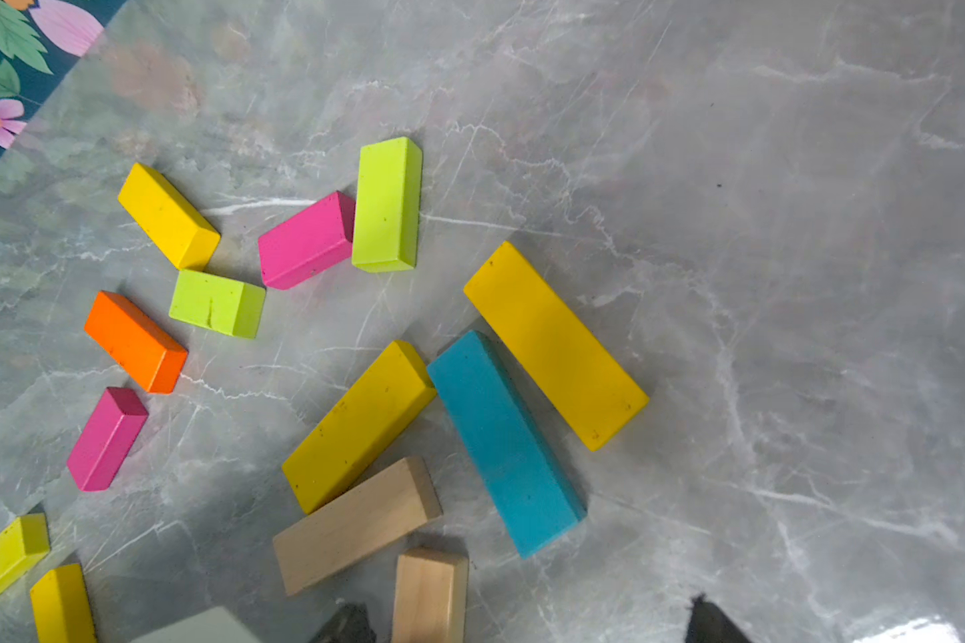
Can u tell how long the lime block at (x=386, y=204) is 65 millimetres
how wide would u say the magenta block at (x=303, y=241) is 33 millimetres
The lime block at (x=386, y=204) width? 33 millimetres
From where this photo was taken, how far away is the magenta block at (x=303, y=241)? 245 millimetres
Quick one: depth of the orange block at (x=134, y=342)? 292 millimetres
